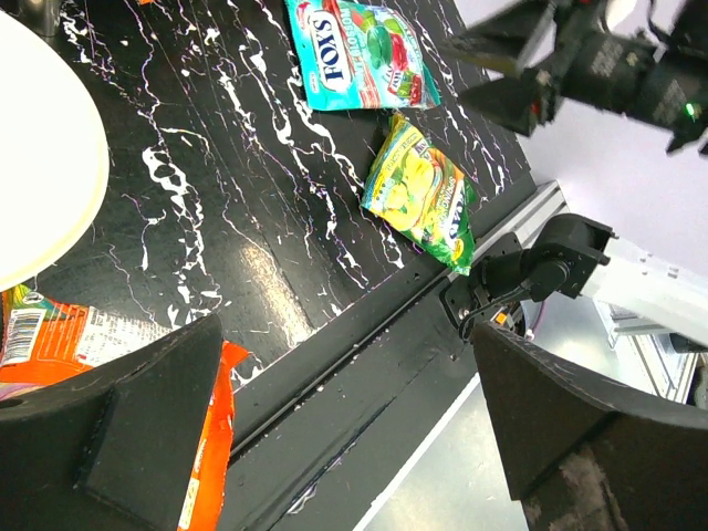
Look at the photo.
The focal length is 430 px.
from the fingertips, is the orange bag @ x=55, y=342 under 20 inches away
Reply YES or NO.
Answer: YES
